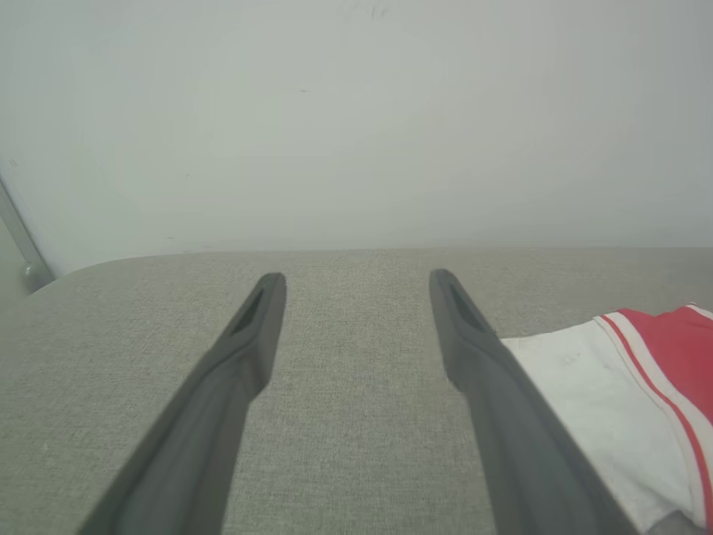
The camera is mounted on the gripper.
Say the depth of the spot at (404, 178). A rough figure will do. roughly 56 cm
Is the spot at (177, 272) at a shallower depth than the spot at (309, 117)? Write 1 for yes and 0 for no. 1
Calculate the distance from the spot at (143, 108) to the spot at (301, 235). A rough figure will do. roughly 30 cm
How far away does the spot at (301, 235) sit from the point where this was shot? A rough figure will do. roughly 63 cm
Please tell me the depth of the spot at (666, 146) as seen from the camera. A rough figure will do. roughly 50 cm
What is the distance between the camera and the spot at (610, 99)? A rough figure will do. roughly 48 cm
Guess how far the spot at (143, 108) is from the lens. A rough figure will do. roughly 54 cm
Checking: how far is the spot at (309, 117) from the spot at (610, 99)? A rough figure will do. roughly 43 cm
